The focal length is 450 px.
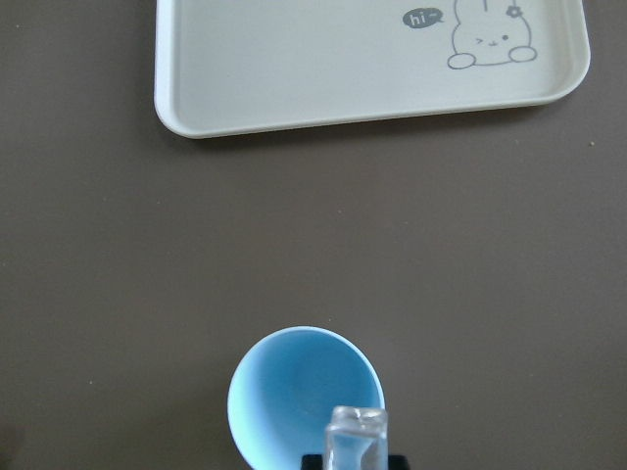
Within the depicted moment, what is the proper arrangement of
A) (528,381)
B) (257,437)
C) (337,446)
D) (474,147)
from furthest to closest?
(474,147)
(528,381)
(257,437)
(337,446)

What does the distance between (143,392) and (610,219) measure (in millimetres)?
333

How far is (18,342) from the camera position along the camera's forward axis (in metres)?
0.341

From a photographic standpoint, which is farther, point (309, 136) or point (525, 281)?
point (309, 136)

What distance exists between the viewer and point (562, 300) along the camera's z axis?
28.5cm

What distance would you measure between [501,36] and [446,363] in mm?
229

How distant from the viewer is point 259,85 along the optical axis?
1.129 feet

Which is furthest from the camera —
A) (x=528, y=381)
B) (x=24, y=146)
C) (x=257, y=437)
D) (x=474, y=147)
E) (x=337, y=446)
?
(x=24, y=146)

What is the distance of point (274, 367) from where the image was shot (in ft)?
0.876

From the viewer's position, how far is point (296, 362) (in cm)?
28.8

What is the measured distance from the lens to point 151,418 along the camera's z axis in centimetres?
31.5

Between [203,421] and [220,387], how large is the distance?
2.6cm

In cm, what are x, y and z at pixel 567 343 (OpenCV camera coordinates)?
(15.7, 6.8, 28.1)

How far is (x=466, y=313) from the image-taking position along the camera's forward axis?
0.962ft

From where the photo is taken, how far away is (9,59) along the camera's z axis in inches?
15.29

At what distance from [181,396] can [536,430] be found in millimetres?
230

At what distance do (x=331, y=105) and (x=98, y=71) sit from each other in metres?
0.198

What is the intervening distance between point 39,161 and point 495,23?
0.365 metres

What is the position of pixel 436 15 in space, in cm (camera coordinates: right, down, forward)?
(8.9, -15.9, 33.0)

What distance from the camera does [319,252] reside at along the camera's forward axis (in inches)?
12.43

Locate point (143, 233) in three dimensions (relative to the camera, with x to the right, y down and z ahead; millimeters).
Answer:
(-128, 0, 340)

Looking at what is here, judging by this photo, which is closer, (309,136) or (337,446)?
(337,446)
